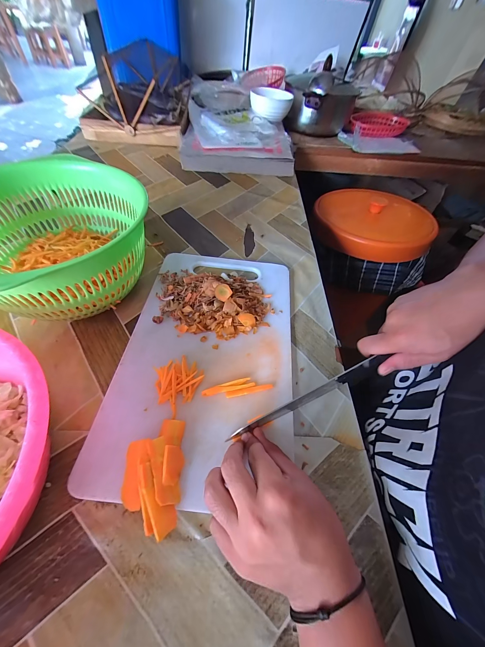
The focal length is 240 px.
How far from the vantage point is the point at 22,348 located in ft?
0.643

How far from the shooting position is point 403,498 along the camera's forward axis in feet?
0.628

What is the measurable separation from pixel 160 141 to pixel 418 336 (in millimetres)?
762

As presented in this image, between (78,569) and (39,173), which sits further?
(39,173)

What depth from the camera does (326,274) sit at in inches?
27.36

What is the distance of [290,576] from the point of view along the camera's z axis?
0.159 meters

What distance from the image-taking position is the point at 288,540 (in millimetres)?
157

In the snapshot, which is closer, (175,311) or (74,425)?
(74,425)

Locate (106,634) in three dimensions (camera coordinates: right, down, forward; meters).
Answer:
(-0.094, 0.214, 0.169)

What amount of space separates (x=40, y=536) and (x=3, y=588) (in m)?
0.031

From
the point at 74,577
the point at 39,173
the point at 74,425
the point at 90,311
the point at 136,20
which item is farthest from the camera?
the point at 136,20

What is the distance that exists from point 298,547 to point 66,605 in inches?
6.80

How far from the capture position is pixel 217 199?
1.766 ft

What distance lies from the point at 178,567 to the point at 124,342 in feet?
0.742

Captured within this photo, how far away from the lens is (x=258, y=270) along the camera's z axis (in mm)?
393

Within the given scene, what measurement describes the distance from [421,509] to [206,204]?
0.559m

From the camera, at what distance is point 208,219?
0.480 m

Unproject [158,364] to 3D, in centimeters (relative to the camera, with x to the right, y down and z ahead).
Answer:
(-9.8, 4.8, 28.5)

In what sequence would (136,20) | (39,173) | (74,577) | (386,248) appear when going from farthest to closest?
1. (136,20)
2. (386,248)
3. (39,173)
4. (74,577)

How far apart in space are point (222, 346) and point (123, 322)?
0.136 metres

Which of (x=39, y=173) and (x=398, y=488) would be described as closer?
(x=398, y=488)

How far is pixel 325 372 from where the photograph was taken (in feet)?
0.994

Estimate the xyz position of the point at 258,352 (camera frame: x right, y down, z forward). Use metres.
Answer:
(0.020, 0.036, 0.306)
